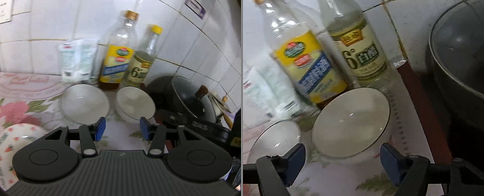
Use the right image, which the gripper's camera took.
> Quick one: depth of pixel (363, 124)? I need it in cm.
29.5
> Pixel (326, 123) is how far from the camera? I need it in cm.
29.5
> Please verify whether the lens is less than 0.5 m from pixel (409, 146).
Yes.
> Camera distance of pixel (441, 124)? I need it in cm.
28.6
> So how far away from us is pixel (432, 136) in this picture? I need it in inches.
10.1
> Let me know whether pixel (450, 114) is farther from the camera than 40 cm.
No.
